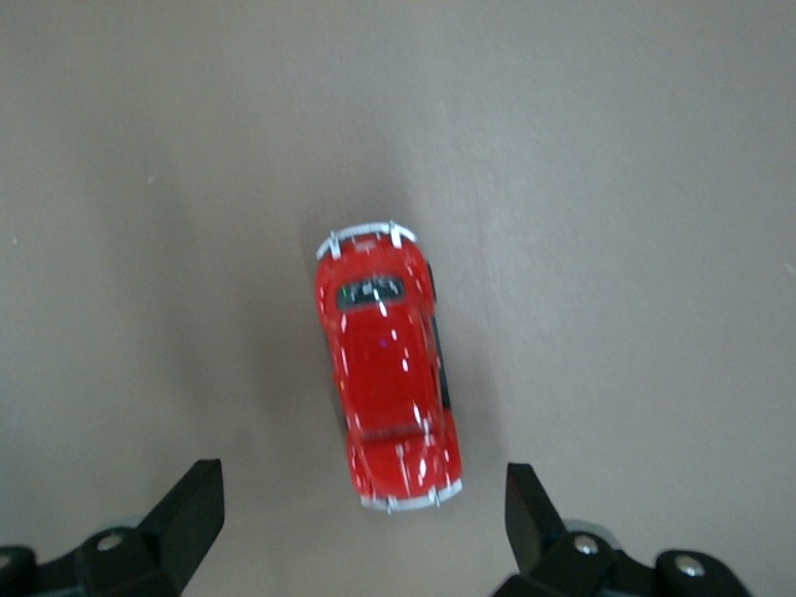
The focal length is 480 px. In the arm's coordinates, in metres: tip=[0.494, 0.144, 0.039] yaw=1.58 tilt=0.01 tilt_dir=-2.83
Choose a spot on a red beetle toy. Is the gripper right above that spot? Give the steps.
Red beetle toy: pixel (386, 387)
Where the gripper would land: (371, 457)
Error right in the picture: about 0.005 m
Error up in the picture: about 0.026 m
Picture right, in the arm's axes = (cos(yaw), sin(yaw)) = (cos(1.58), sin(1.58)) = (-0.009, 1.000)
Picture up, in the arm's axes = (-sin(yaw), cos(yaw)) = (-1.000, -0.009)
Move = error right * picture right + error up * picture up = 0.005 * (-0.009, 1.000) + 0.026 * (-1.000, -0.009) = (-0.026, 0.005) m
Target = tip + move = (0.494, 0.144) + (-0.026, 0.005) = (0.468, 0.149) m
Distance to move = sqrt((-0.026)^2 + 0.005^2) = 0.026 m
Lined up (within 0.02 m)? 0.026 >= 0.02, so no
